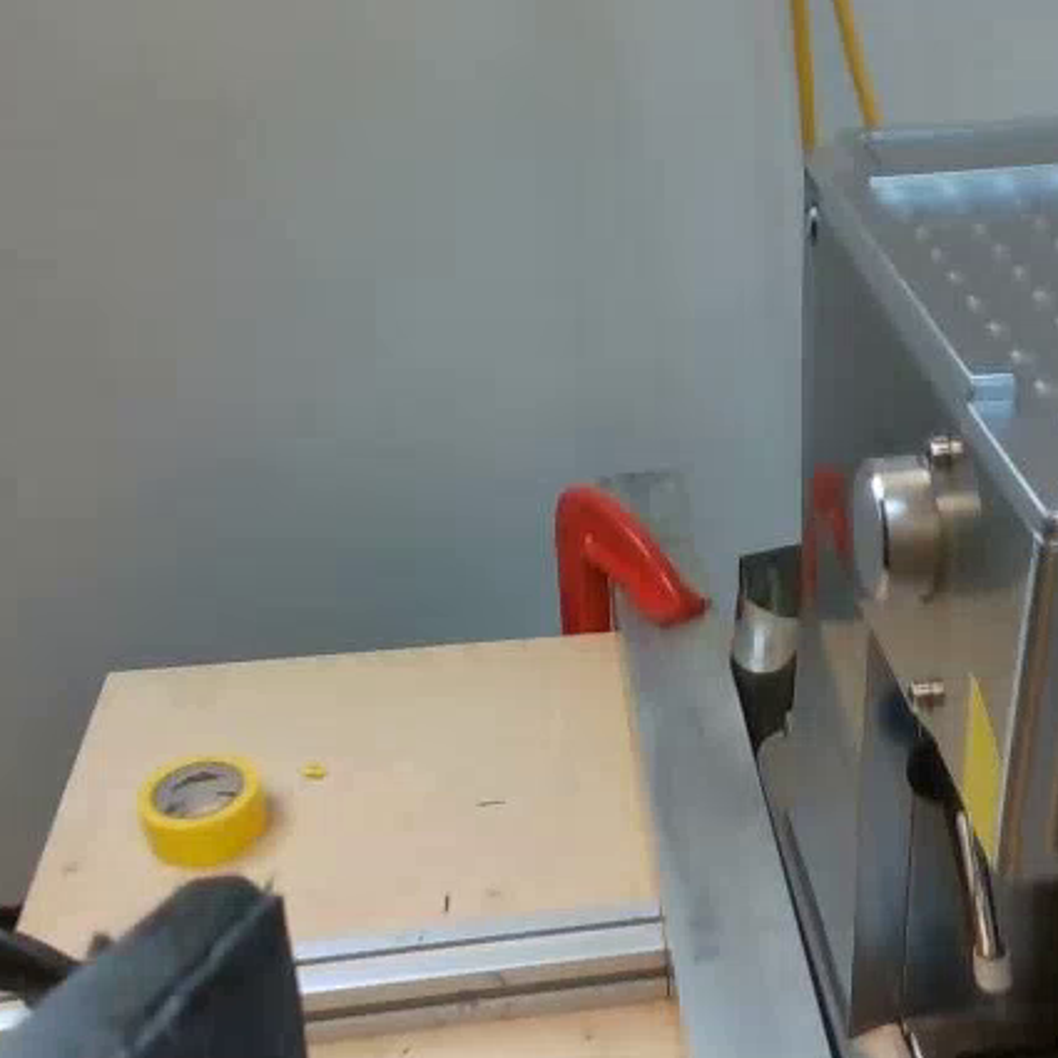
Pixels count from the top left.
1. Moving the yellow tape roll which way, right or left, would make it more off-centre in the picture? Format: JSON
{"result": "left"}
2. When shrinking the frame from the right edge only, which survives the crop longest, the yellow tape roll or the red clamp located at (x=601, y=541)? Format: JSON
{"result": "the yellow tape roll"}
